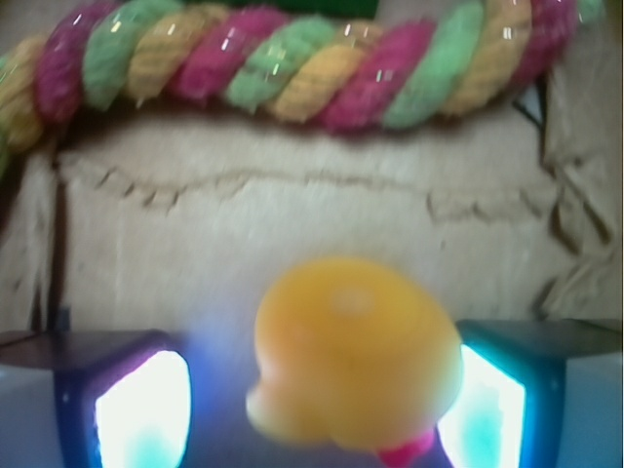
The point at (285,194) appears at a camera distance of three inches.
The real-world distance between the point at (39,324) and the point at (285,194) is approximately two inches.
